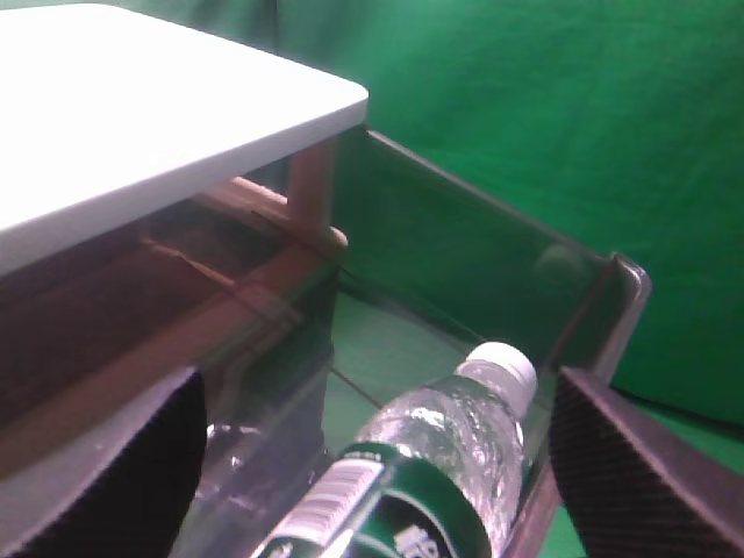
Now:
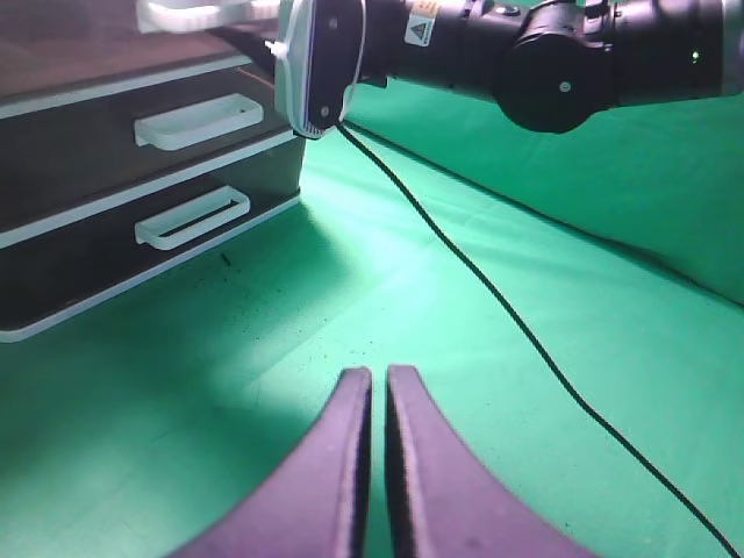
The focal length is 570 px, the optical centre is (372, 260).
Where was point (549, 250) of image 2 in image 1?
hidden
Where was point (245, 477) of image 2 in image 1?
out of view
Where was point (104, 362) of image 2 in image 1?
out of view
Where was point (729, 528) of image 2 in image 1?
out of view
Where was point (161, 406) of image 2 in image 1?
out of view
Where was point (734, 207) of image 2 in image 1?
out of view
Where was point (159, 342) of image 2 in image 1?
out of view
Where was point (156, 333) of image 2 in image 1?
out of view
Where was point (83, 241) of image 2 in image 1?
out of view
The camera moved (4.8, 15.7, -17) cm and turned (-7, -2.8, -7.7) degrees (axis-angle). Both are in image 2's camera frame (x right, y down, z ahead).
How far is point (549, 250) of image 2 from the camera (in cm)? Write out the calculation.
Same point in image 1: hidden, so can't triangulate
Depth ≈ 68.8 cm
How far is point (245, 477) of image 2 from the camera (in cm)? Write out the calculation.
Same point in image 1: out of view, so can't triangulate
Depth ≈ 39.5 cm
